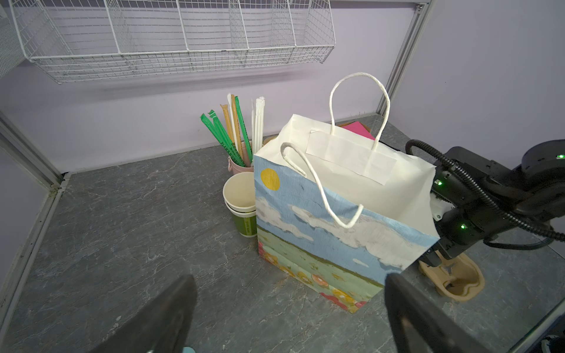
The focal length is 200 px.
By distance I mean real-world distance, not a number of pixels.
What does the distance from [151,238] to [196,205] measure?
0.113 m

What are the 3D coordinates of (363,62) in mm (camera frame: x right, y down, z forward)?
(292, -390, 745)

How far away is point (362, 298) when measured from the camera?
1.046 feet

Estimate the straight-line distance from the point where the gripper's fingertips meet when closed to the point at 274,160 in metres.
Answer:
0.185

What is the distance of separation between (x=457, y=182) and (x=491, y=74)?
1.758 ft

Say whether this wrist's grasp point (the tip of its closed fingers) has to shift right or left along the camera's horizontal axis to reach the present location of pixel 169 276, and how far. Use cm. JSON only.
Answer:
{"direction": "left", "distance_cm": 23.1}

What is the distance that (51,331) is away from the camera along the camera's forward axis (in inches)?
12.95

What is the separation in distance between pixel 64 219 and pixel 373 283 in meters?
0.665

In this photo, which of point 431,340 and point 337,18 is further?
point 337,18

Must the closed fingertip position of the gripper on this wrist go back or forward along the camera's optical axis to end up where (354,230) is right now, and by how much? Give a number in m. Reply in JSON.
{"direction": "forward", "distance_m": 0.133}

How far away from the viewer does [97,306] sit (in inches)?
13.94

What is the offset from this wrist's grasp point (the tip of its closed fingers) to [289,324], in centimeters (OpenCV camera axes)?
(0.6, 20.1, 26.1)

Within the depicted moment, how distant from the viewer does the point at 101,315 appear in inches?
13.62

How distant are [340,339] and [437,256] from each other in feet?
0.722

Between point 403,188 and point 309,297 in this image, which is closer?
point 403,188

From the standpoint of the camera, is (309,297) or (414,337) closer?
(414,337)

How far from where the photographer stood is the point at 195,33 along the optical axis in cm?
49.0

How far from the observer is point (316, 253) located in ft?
0.973

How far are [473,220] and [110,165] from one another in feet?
2.810

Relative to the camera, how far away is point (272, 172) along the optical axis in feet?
0.808

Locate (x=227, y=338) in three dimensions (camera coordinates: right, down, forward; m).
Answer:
(-0.100, 0.261, 0.337)

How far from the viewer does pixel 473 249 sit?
477mm

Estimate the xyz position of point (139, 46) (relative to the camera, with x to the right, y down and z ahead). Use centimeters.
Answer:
(-34.3, -27.9, 46.5)

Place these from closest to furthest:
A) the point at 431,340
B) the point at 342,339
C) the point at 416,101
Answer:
1. the point at 431,340
2. the point at 342,339
3. the point at 416,101

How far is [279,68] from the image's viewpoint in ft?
2.090

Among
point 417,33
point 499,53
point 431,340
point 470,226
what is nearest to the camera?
point 431,340

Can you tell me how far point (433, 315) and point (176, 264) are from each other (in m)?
0.460
